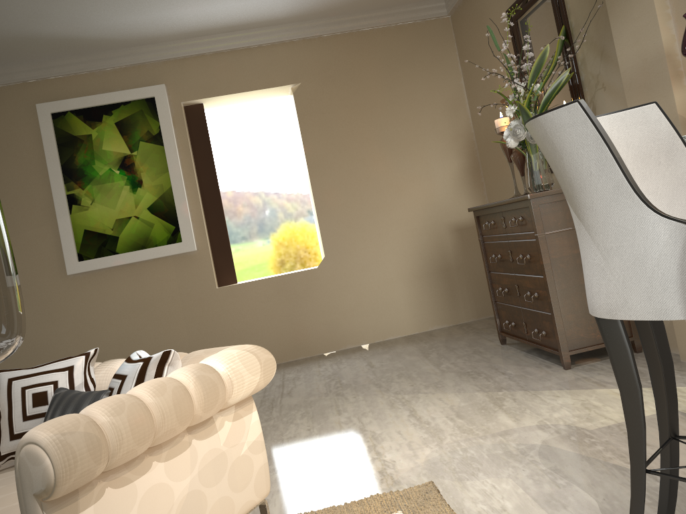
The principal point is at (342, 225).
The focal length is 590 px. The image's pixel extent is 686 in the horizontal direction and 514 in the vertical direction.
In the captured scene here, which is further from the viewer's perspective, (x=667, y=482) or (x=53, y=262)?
(x=53, y=262)

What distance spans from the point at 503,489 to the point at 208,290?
2865mm

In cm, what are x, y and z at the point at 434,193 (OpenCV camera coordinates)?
(67, -23, 437)

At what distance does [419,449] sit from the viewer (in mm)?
2070

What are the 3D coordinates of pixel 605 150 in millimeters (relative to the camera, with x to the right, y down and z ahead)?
(460, -130, 1039)

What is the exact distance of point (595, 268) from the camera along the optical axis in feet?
3.65

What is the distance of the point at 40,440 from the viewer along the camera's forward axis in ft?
3.32

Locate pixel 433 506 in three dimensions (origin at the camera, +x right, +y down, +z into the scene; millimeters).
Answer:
(247, 764, 1612)

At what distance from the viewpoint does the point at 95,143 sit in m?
4.06

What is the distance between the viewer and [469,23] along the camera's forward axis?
4126mm

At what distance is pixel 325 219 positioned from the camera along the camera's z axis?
4.26 metres

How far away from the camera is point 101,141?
13.3ft

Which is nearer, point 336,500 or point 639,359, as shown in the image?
point 336,500

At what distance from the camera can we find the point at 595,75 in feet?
9.14

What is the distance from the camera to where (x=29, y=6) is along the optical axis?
10.7ft

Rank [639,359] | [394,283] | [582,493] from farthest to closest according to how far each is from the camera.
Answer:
[394,283], [639,359], [582,493]

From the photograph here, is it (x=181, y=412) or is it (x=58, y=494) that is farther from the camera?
(x=181, y=412)

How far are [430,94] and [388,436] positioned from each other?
2.82 m

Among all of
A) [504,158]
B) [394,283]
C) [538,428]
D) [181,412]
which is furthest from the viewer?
[394,283]

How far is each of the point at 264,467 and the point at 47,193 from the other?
323 centimetres

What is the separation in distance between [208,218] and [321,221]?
32.4 inches

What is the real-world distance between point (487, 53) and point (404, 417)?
253 centimetres

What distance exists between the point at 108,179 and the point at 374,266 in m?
1.94
